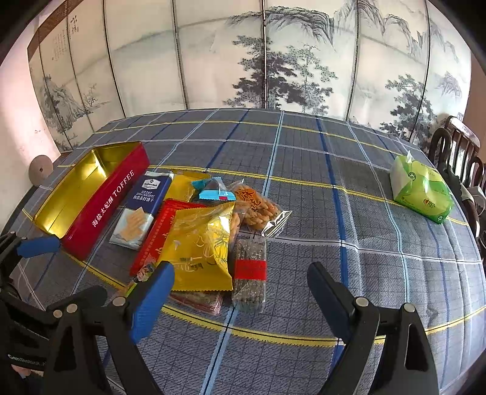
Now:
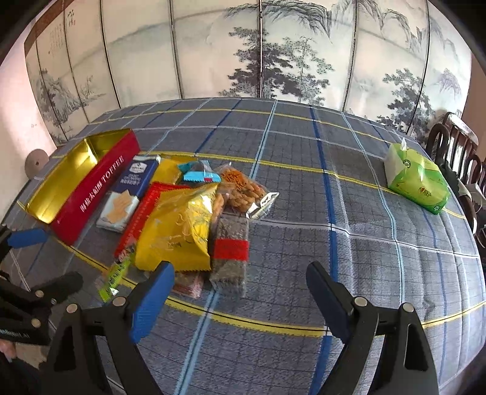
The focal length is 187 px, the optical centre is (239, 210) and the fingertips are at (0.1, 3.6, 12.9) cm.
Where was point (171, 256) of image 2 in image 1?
[193, 278]
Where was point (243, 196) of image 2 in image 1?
[258, 214]
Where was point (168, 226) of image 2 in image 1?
[188, 247]
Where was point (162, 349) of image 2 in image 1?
[183, 363]
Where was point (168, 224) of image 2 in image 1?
[188, 245]
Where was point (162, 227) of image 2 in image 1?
[182, 248]
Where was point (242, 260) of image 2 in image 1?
[261, 280]
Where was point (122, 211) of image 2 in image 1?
[137, 229]
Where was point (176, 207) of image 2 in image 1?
[195, 228]
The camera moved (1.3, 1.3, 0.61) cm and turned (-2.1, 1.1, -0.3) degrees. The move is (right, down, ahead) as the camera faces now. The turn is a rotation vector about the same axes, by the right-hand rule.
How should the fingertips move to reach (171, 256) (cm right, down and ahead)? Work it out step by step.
Match in image 1: (193, 278)
Lens distortion: too large to triangulate
Estimated depth ≈ 13.9 cm
Right of the camera ≈ -5.4 cm
Down from the camera ≈ 3.7 cm
From the fingertips = (right, down, depth) − fingertips = (-5.4, 3.7, 13.9) − (0.1, 3.6, 12.9) = (-5.5, 0.1, 1.0) cm
Is that point where the fingertips would close? no
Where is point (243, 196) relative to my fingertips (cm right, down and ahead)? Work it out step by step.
Match in image 1: (258, 214)
Lens distortion: small
Corrected for the turn = (258, 214) rotated by (2.1, -1.1, 0.3) degrees = (254, 207)
Shift in x = 254 − 243 = 11 px
Pixels from centre = 254 − 239 = 15 px
Depth = (focal length × move right − pixels from centre × move ahead) / shift = (187 × 1.3 − 15 × 0.61) / 11 = (243.1 − 9.15) / 11 = 233.95 / 11 = 21.3 cm
Right of the camera = (x − centre x) × depth / focal length = (243 − 239) × 21.3 / 187 = 0.5 cm
Down from the camera = (y − centre y) × depth / focal length = (196 − 210) × 21.3 / 187 = -1.6 cm
From the fingertips = (right, down, depth) − fingertips = (0.5, -1.6, 21.3) − (0.1, 3.6, 12.9) = (0.4, -5.2, 8.4) cm
Is that point where the fingertips would close? no
